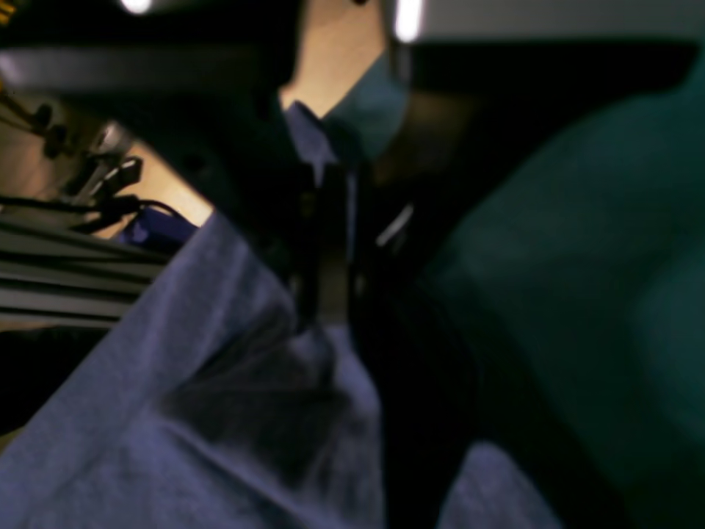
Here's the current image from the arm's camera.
### Find the distance between the spot at 599,263 and the camera. Report lengths in inches. Format: JSON
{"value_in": 4.7}

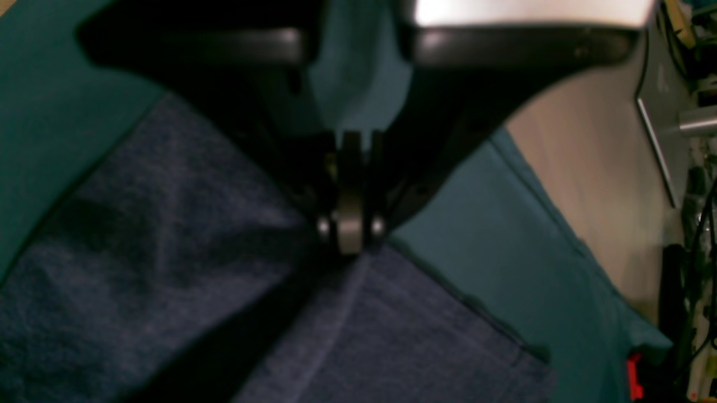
### Find the distance between the spot at 127,360 and the camera. Report lengths in inches. Format: JSON
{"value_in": 4.7}

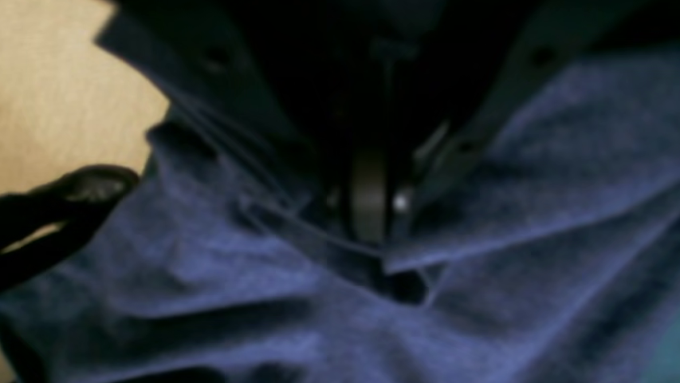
### Find the distance between the spot at 135,297 and the camera. Report lengths in inches. Format: JSON
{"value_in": 7.5}

